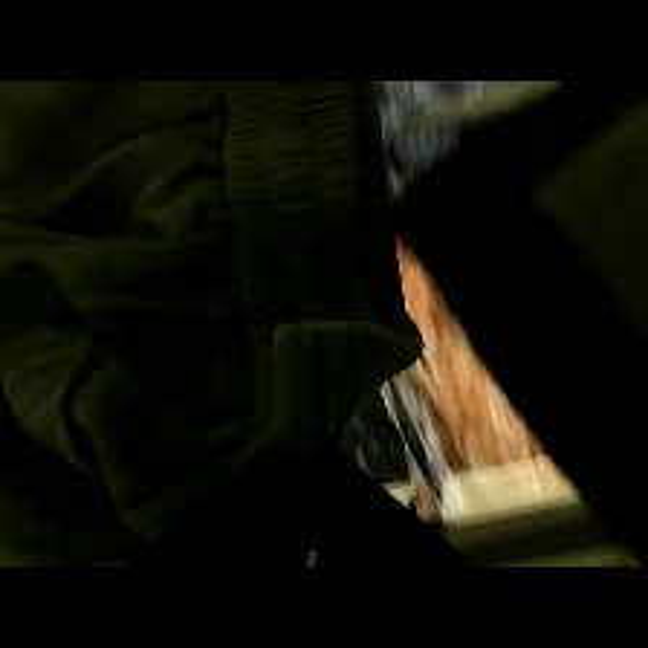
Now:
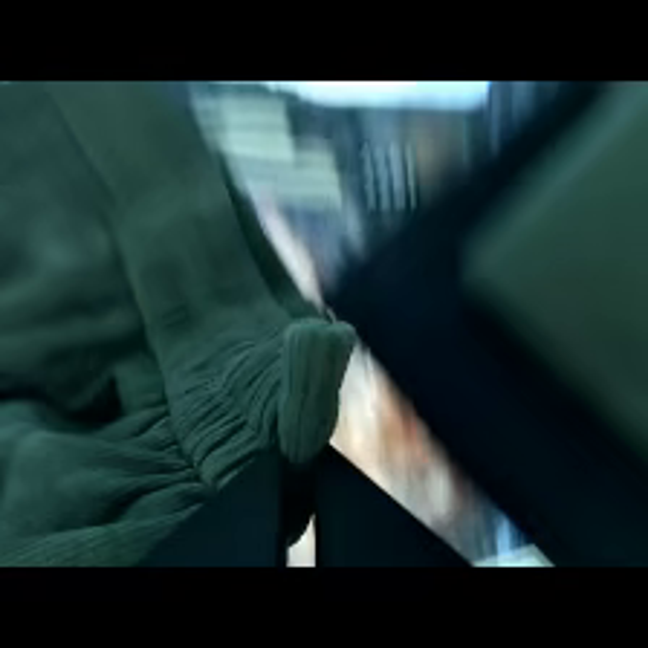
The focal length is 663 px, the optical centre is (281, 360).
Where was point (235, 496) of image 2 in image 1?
on the gripper
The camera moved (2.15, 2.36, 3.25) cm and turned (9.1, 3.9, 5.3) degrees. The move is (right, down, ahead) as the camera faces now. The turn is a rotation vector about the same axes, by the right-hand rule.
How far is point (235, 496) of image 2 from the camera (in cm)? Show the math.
Match in image 1: it moves with the camera, so can't triangulate
Depth by eye ≈ 15.1 cm
